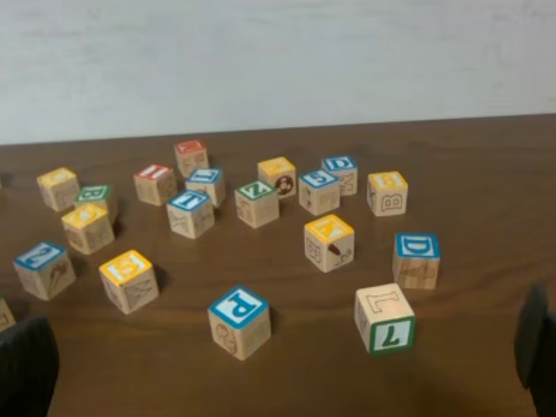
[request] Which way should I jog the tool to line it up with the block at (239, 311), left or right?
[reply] Left.
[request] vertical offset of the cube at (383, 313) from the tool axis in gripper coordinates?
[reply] 12.0 centimeters down.
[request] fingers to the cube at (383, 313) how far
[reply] 21.0 centimeters.
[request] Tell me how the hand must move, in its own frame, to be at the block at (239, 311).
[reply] 3.0 centimeters to the left, then 12.3 centimeters down, then 16.4 centimeters forward.
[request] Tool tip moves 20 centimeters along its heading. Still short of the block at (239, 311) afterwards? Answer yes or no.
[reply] No.
